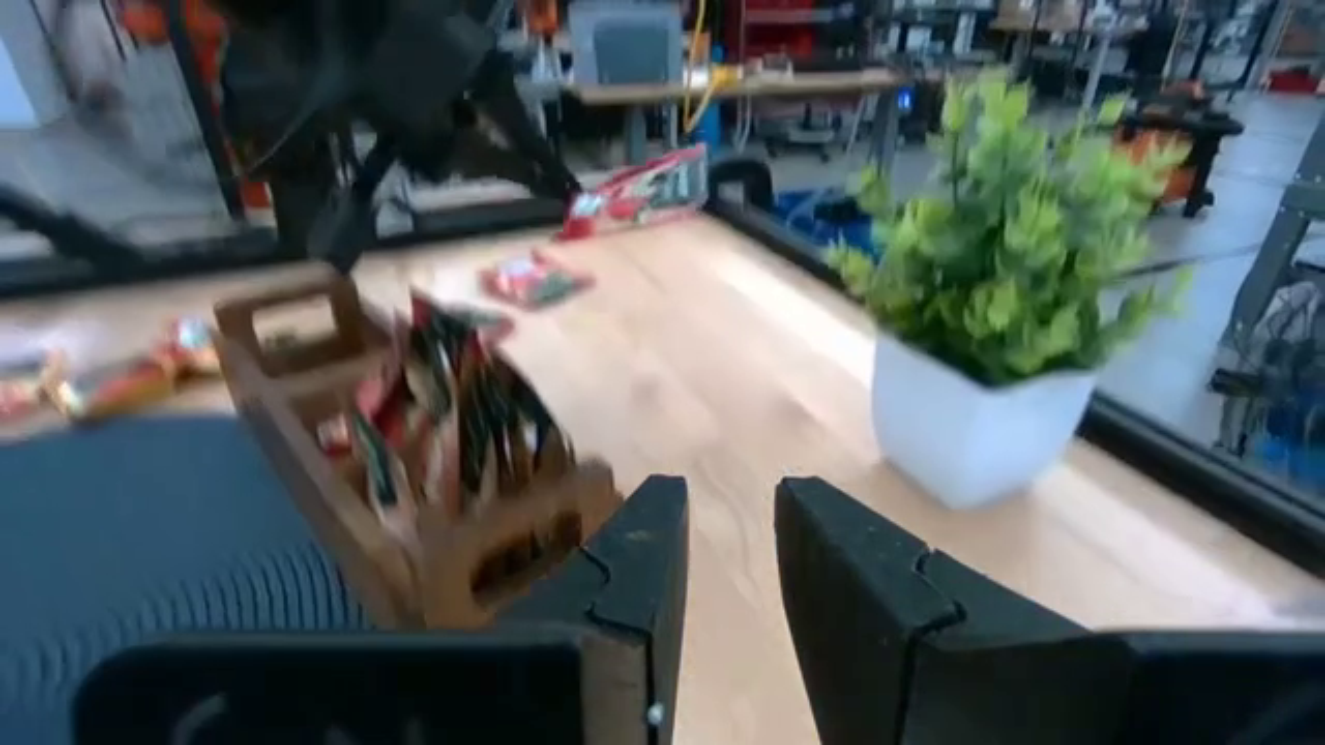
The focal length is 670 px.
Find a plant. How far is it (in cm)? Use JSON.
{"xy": [1009, 247], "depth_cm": 22.2}
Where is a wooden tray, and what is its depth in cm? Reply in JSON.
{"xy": [425, 586], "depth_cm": 18.8}
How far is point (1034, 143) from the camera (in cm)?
21.6
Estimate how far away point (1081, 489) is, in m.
0.30
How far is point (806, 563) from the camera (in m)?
0.09
